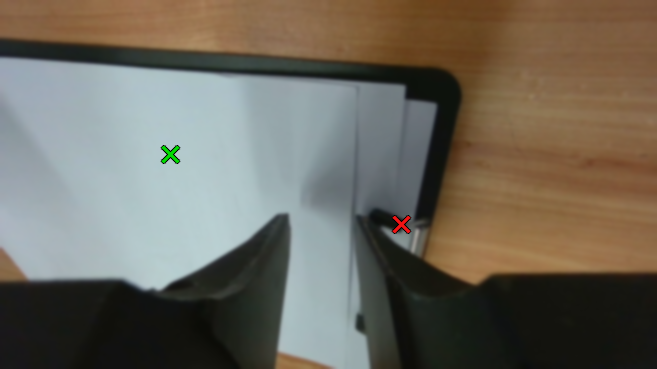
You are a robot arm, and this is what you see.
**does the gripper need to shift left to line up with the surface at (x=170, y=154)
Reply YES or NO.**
YES

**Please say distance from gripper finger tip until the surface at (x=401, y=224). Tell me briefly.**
36 millimeters in a straight line.

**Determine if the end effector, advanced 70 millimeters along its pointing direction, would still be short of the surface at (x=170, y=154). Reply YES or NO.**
NO

